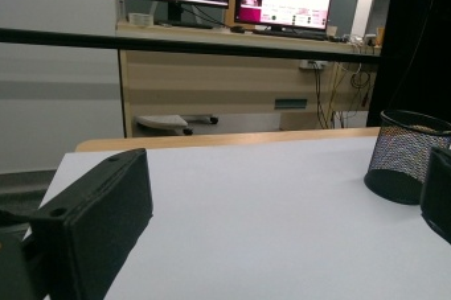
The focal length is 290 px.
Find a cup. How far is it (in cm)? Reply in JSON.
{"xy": [408, 155], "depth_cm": 33.5}
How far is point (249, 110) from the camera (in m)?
1.64
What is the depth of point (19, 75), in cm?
115.3
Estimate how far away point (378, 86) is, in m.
1.54
